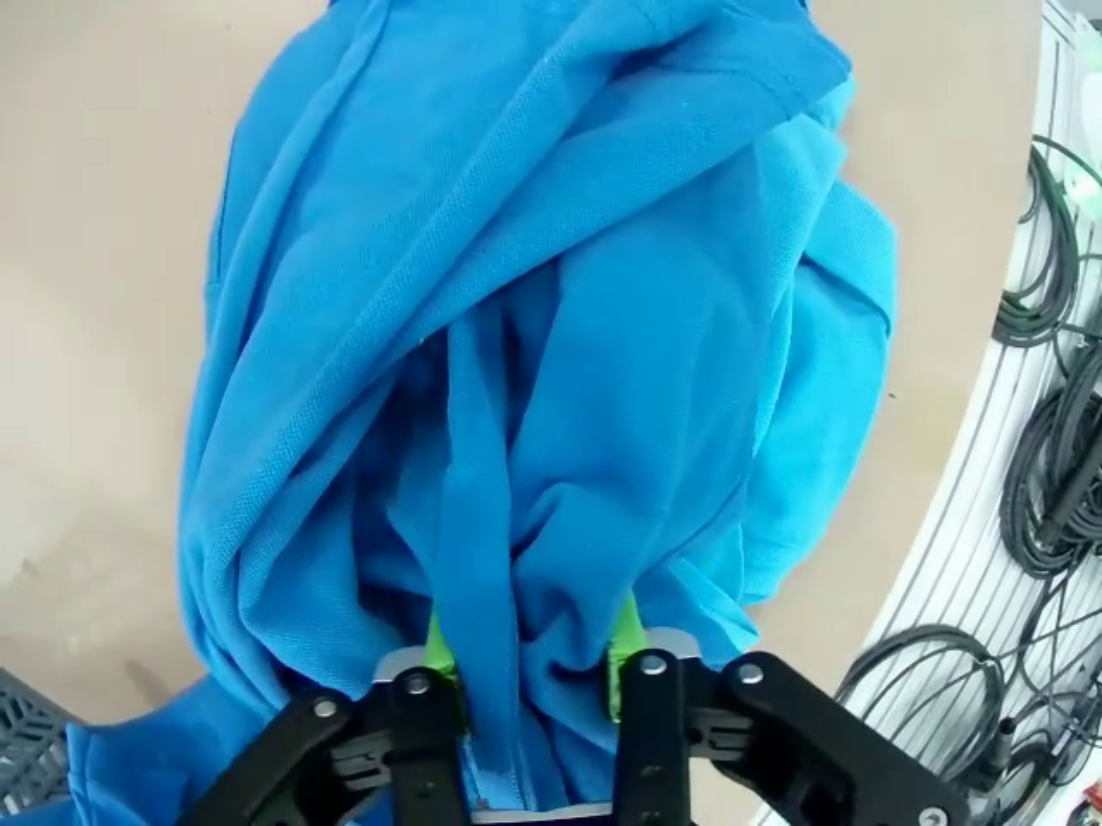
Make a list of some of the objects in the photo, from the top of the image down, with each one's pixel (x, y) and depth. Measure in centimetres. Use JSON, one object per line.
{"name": "coiled black cable", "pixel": [1032, 314], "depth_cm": 41.2}
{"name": "coiled black cable", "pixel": [1051, 501], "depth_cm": 42.0}
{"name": "coiled black cable", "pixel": [947, 639], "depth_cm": 45.4}

